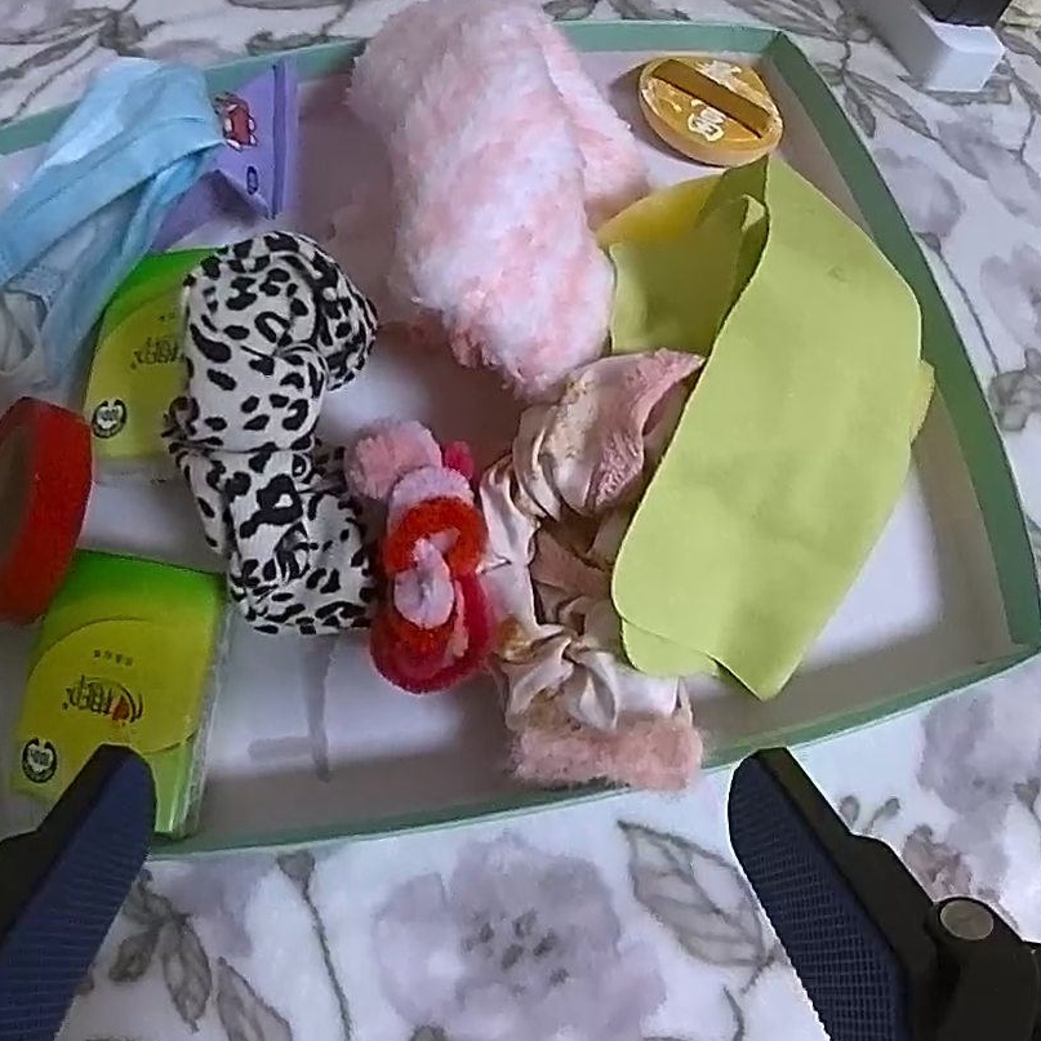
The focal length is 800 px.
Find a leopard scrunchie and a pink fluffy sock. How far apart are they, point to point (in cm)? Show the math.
Leopard scrunchie: at (280, 399), depth ≈ 15.2 cm
Pink fluffy sock: at (499, 192), depth ≈ 15.5 cm
Difference in the image plane ≈ 6.2 cm
Depth difference = 15.5 − 15.2 = 0.3 cm
Distance = √(difference in the image plane² + depth difference²) = √(6.2² + 0.3²) = 6.2 cm
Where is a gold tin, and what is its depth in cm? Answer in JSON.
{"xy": [712, 109], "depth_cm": 23.1}
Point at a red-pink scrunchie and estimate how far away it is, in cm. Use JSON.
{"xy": [428, 579], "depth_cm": 16.2}
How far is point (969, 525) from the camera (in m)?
0.198
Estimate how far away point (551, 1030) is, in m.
0.173
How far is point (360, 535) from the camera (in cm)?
17.7
